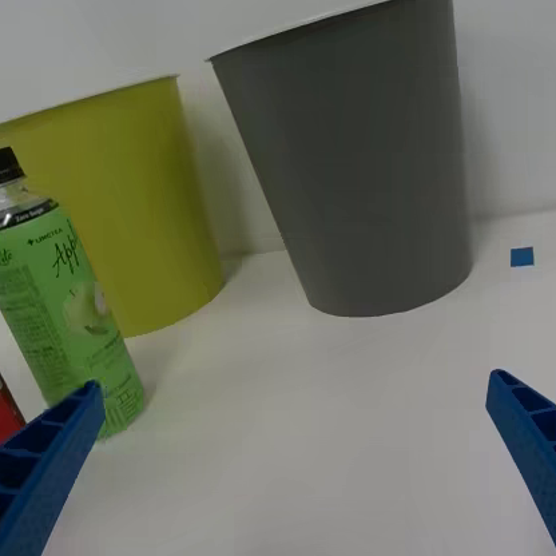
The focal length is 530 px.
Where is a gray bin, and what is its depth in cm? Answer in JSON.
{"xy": [358, 147], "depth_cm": 37.1}
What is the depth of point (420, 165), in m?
0.385
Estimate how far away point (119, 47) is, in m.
0.605
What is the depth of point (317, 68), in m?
0.347
